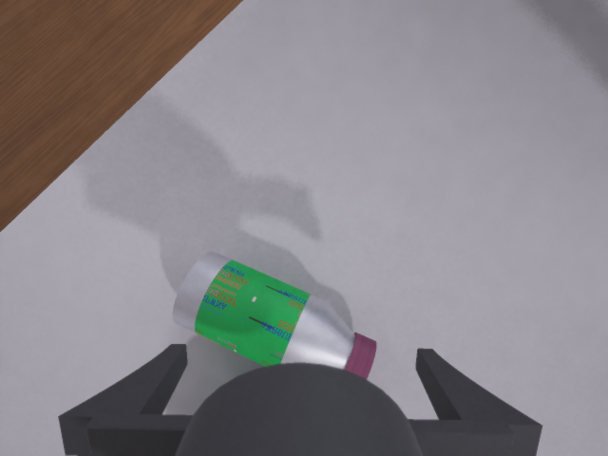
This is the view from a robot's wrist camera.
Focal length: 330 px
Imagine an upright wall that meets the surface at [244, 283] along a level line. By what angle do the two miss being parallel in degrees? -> roughly 55°
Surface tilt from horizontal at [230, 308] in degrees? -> roughly 3°
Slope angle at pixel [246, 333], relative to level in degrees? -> roughly 25°
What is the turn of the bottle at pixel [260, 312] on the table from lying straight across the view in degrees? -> roughly 24°
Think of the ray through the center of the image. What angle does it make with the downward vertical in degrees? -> roughly 15°
